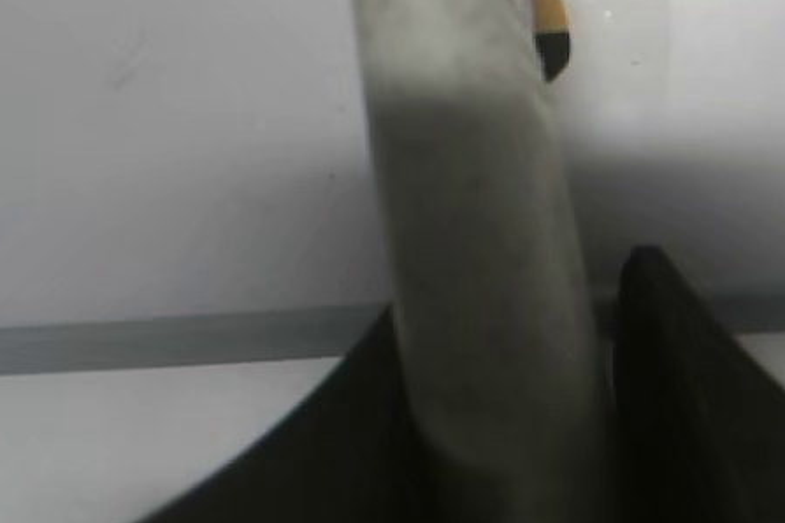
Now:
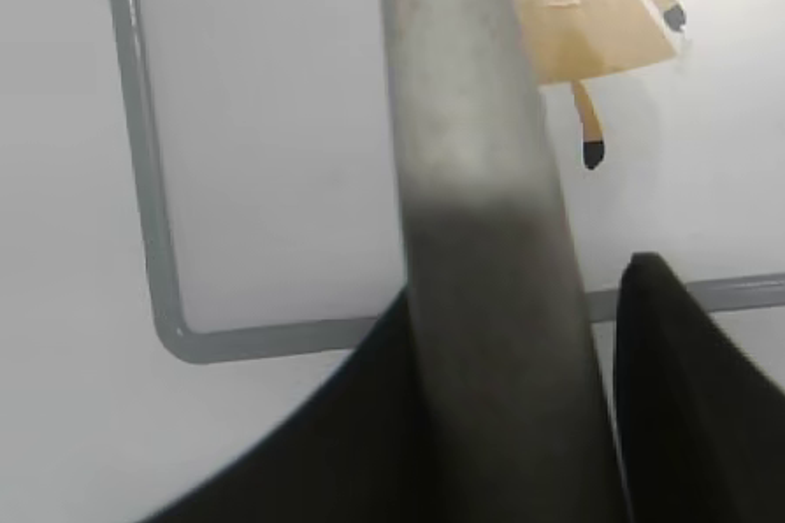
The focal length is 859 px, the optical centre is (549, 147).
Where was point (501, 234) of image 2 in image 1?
moved
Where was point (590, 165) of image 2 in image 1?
[550, 73]
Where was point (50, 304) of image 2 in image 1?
out of view
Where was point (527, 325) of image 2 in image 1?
moved
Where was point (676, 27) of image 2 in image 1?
out of view
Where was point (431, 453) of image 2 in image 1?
on the gripper
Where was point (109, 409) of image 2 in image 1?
out of view
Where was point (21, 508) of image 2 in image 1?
out of view
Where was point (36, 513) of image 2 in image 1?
out of view
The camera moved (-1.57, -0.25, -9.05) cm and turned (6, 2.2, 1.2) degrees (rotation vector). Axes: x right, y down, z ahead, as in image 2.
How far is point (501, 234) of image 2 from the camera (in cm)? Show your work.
In image 1: it moved, so can't triangulate
Estimated depth ≈ 8.6 cm
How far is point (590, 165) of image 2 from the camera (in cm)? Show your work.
In image 1: (550, 73)
Lens distortion: small
Without the rotation = (550, 73) rotated by (-6, -2.2, -1.2) degrees = (516, 163)
Parallax in x = 516 − 590 = -74 px
Pixels from centre = 516 − 549 = -33 px
Depth = (focal length × move right − pixels from centre × move ahead) / parallax = (859 × (-1.57) − (-33) × (-9.05)) / (-74) = (-1348.63 − 298.65) / (-74) = -1647.28 / (-74) = 22.3 cm
